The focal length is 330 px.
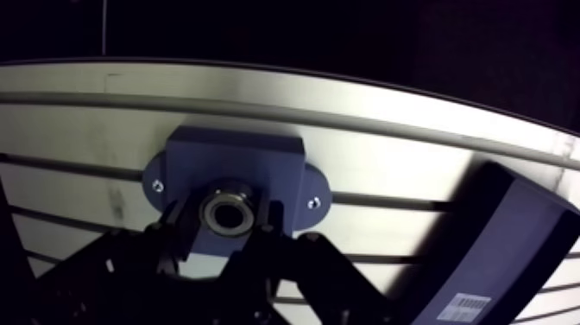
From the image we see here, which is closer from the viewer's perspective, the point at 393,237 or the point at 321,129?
the point at 321,129

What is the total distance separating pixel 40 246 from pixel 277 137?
237 millimetres

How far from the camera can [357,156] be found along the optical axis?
20.0cm

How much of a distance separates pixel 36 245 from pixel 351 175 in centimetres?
27.6

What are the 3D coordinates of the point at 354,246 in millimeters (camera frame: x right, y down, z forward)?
(48, 54, 230)

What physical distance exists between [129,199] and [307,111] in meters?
0.13

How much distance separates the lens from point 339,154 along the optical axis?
0.20 meters

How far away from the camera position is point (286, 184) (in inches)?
7.06

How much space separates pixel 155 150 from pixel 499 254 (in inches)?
10.99

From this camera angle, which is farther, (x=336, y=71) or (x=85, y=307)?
(x=336, y=71)

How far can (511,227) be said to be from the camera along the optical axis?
222 mm

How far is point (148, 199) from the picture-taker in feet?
0.65

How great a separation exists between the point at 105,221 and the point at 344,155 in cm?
17.8

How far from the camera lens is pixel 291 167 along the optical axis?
0.17 meters

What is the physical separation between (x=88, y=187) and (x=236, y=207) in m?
0.12

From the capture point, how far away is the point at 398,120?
0.19m

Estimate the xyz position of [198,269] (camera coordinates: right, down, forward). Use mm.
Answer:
(-67, 74, 237)

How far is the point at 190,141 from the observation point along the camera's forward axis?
6.73 inches

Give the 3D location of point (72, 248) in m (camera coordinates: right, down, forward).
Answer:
(-0.180, 0.065, 0.232)

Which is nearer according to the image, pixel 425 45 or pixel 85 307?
pixel 85 307

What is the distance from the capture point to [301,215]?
205 mm
